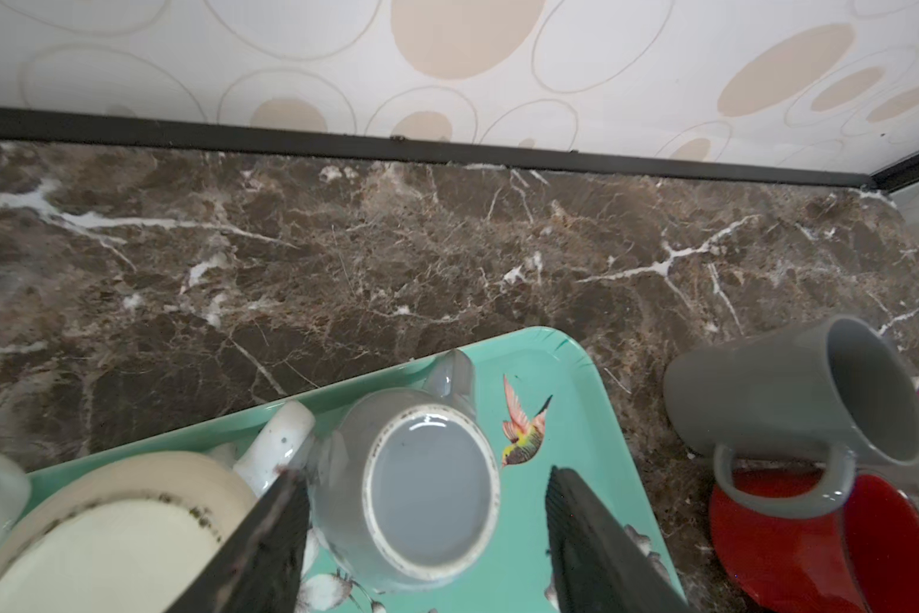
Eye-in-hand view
**Question:** If the camera turned toward the mug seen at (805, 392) and badly overshot, from which edge of the view would the mug leave, left or right?
a: right b: left
**Answer:** b

**Question:** Someone directly in front of the camera, looking back at it, wants to face the mug. Should they turn left or right?
a: left b: right
**Answer:** a

